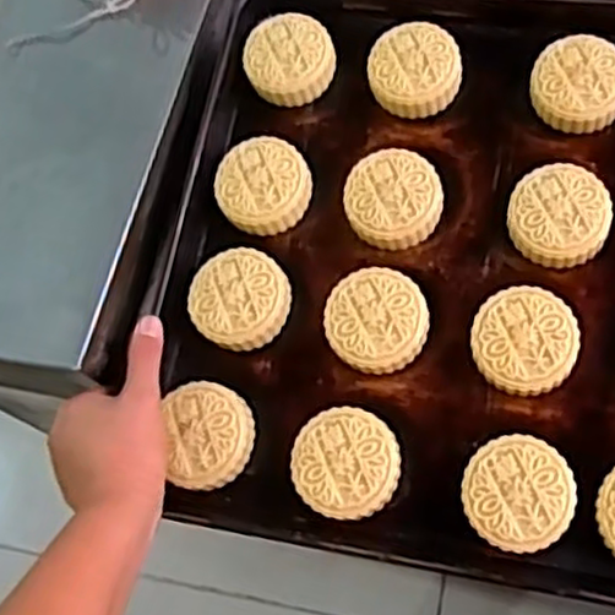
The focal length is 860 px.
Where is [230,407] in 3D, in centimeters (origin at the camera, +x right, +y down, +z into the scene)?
(-4.8, 6.3, 56.9)

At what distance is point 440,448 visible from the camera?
21.89 inches

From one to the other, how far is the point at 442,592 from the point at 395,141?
2.935 feet

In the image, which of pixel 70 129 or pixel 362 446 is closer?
pixel 362 446

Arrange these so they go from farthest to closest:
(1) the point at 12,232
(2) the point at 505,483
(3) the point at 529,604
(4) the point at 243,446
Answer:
(3) the point at 529,604 → (1) the point at 12,232 → (4) the point at 243,446 → (2) the point at 505,483

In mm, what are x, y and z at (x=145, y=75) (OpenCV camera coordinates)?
(-125, -180, 664)

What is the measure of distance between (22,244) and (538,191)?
0.367 metres

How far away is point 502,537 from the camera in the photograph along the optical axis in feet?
1.672

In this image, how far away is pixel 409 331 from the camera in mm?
554

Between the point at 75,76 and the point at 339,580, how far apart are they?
93.2 centimetres

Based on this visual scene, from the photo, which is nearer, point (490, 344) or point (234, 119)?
point (490, 344)

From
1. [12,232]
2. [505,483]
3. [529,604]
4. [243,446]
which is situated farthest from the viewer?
[529,604]

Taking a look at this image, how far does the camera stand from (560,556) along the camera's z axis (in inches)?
20.33

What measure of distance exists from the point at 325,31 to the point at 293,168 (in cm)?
11.4

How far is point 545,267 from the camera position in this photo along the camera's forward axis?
0.569m

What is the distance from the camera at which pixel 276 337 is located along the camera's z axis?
1.978 ft

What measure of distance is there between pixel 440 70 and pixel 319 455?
280 mm

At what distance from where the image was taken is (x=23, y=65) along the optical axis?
2.266ft

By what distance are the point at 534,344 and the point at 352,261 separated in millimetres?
144

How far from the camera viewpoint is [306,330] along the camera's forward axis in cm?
60.1

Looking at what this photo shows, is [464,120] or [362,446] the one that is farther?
[464,120]

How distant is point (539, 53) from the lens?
590 mm

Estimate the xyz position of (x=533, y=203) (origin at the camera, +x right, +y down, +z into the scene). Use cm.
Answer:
(15.0, -6.9, 55.6)
